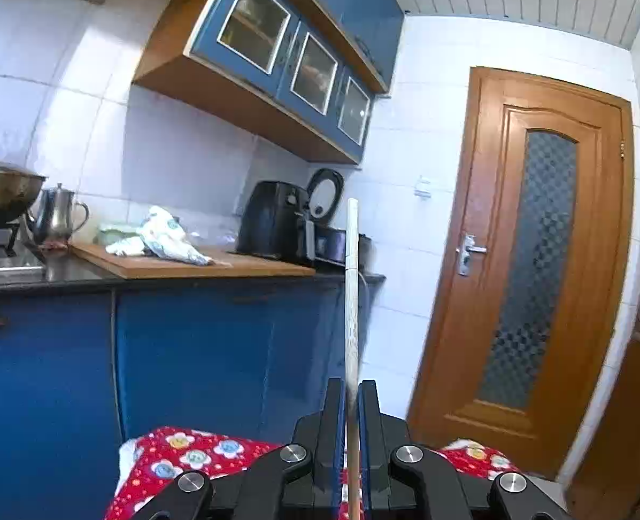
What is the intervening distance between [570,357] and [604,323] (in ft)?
0.744

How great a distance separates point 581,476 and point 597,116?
169.1 cm

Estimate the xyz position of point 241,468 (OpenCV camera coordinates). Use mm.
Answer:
(-110, 266, 360)

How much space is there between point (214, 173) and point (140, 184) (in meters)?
0.330

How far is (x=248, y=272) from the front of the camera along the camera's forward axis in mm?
729

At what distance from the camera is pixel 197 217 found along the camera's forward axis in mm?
1205

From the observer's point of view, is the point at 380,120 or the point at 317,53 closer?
the point at 317,53

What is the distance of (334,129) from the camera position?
1.341 metres

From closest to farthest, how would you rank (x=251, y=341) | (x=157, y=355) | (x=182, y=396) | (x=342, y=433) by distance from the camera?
(x=342, y=433) < (x=157, y=355) < (x=182, y=396) < (x=251, y=341)

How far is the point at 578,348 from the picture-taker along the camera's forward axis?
1.081 m

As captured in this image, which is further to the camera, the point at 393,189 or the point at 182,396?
the point at 393,189

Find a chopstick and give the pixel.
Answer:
(352,365)

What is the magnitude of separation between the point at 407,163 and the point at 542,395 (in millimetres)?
1274

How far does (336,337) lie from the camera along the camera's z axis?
4.157 ft

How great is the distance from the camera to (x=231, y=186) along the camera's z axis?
1327 millimetres

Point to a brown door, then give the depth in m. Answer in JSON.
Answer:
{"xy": [533, 278], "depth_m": 1.208}

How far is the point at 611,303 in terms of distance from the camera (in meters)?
1.012

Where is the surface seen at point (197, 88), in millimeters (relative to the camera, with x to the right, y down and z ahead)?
(-399, -554, 903)

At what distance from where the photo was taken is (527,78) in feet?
4.017
